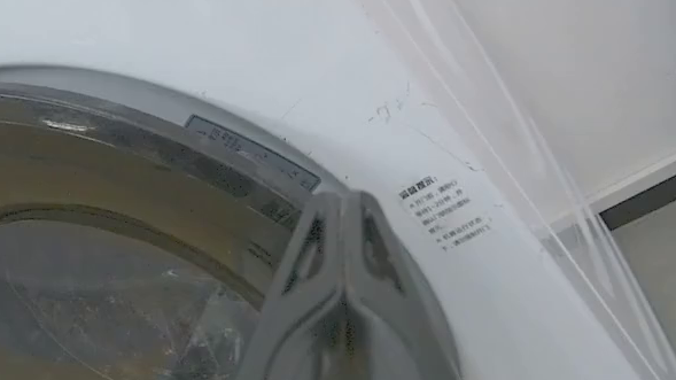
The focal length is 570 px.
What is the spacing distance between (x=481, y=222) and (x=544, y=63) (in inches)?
20.86

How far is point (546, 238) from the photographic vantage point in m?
0.332

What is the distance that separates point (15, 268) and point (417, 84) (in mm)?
321

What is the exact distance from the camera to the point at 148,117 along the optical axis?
0.265 meters

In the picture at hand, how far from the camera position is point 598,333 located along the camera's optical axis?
1.103 feet

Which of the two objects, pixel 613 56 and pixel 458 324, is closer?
pixel 458 324

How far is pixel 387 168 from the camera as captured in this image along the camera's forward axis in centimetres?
29.4

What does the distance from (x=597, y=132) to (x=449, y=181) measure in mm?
596

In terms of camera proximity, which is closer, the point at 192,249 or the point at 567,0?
the point at 192,249

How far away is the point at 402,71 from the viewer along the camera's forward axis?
266 mm

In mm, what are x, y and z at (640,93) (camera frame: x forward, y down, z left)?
(762, -132, -411)

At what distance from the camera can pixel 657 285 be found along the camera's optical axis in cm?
75.0

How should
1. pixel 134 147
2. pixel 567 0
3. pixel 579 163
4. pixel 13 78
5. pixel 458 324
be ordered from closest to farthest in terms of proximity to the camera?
pixel 134 147 < pixel 13 78 < pixel 458 324 < pixel 567 0 < pixel 579 163

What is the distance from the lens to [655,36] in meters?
0.722

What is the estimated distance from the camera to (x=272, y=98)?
0.282 meters

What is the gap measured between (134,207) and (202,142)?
0.056 metres

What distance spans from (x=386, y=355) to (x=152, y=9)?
241 millimetres

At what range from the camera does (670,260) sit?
0.763 m

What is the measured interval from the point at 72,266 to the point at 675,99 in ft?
2.497

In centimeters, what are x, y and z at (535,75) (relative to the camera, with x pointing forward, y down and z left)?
(76.5, -15.7, -26.8)

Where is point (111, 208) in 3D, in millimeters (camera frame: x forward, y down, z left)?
(297, 9, 120)

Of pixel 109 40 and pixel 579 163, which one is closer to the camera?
pixel 109 40

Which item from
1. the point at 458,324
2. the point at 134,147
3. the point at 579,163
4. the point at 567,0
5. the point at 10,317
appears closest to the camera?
the point at 134,147
